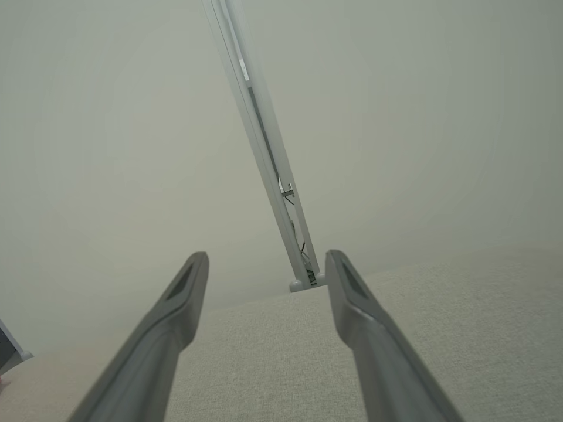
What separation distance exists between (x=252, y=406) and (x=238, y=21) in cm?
65.4

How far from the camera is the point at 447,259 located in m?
0.464

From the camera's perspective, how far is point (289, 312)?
0.442 m

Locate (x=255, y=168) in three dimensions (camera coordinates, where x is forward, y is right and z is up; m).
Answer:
(0.695, -0.062, 0.100)

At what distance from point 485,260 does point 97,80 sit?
0.820 m

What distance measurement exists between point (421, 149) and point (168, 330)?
2.301 ft

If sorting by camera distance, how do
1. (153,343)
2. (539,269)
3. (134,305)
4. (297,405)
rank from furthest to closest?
(134,305)
(539,269)
(297,405)
(153,343)

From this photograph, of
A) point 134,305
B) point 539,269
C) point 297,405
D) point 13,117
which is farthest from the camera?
point 134,305

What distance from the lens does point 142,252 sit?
0.767 metres

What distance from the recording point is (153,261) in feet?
2.541

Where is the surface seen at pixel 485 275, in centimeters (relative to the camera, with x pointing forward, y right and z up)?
(39.9, 27.0, -8.6)

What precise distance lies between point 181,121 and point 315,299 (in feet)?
1.600

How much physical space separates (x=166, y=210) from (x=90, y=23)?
44.1 cm

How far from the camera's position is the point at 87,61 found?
610 mm

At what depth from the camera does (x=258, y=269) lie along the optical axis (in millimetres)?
777

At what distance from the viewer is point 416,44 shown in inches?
23.60

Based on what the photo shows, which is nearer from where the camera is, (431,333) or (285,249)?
(431,333)

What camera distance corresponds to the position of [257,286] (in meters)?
0.792

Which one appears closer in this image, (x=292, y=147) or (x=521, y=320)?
(x=521, y=320)

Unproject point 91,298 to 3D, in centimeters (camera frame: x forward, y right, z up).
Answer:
(81.6, -55.7, -25.7)

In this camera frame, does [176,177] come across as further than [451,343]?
Yes

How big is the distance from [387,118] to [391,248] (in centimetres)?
31.5

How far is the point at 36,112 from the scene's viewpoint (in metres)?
0.646
